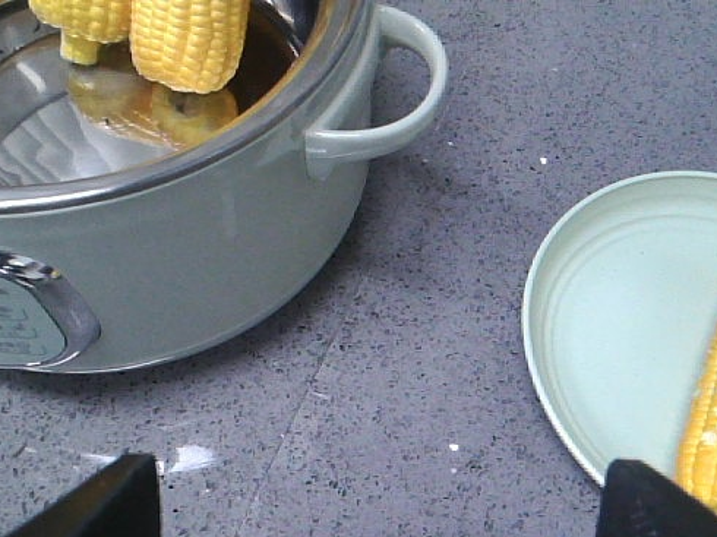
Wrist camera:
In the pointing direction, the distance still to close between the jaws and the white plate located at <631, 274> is 25.5 centimeters.
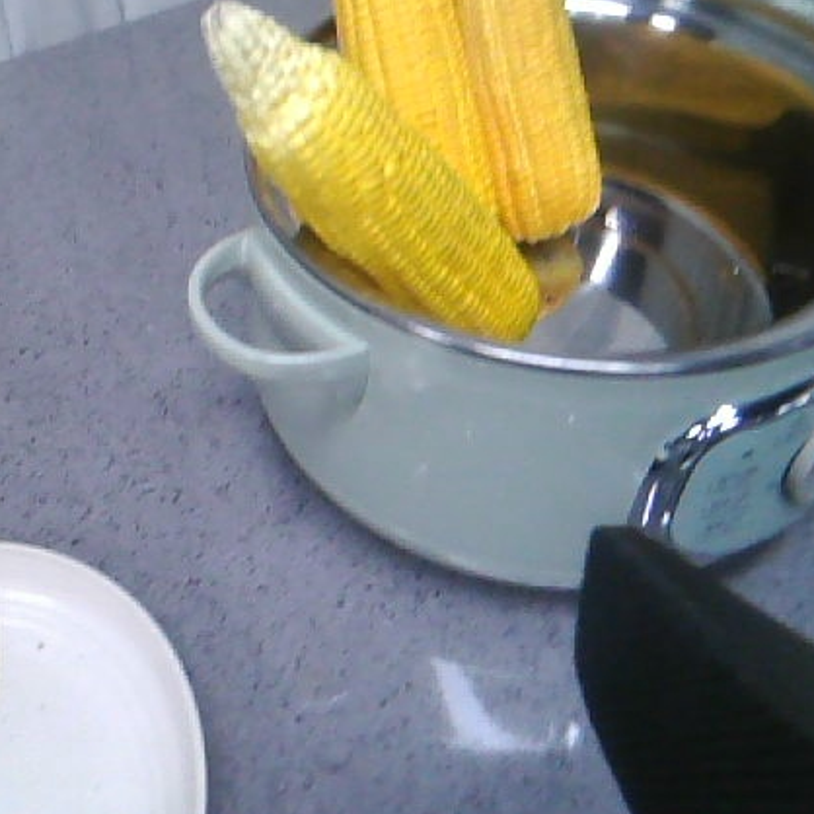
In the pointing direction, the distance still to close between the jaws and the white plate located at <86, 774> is 15.4 centimeters.
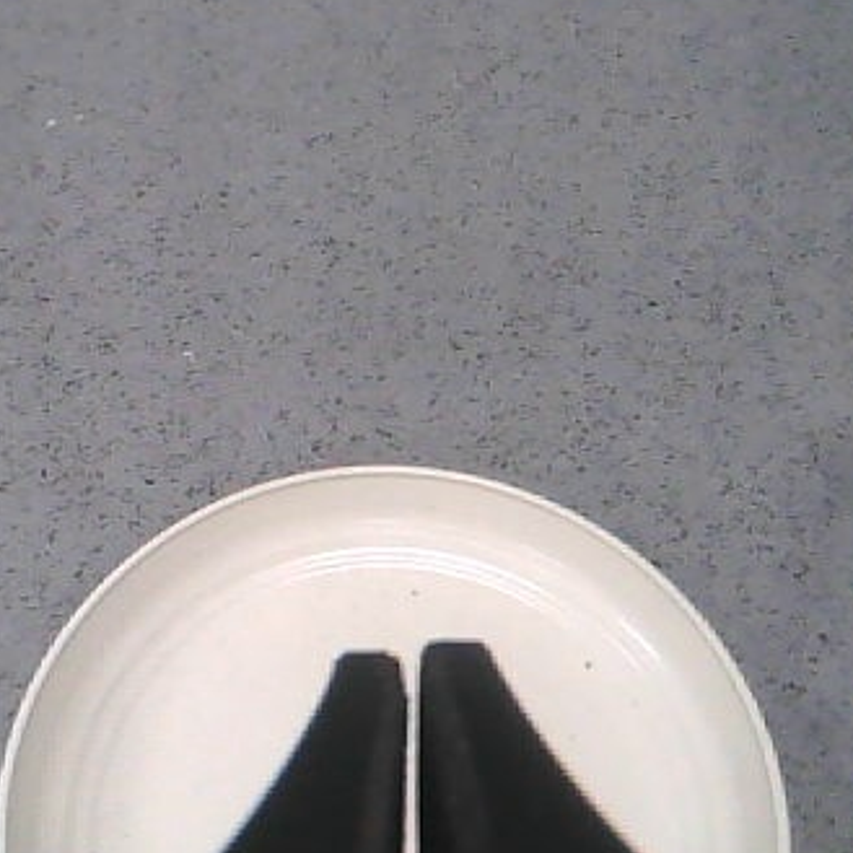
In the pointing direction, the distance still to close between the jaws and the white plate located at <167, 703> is 19.5 centimeters.
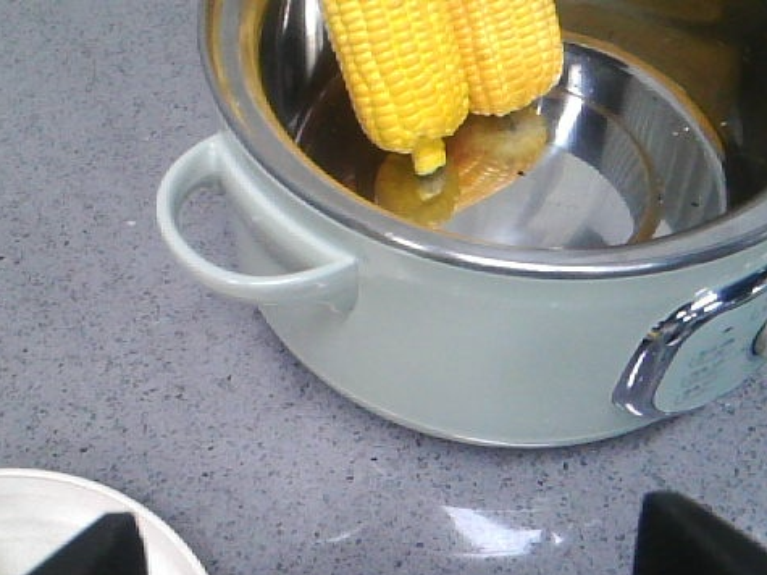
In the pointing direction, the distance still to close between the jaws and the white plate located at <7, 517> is 16.5 centimeters.
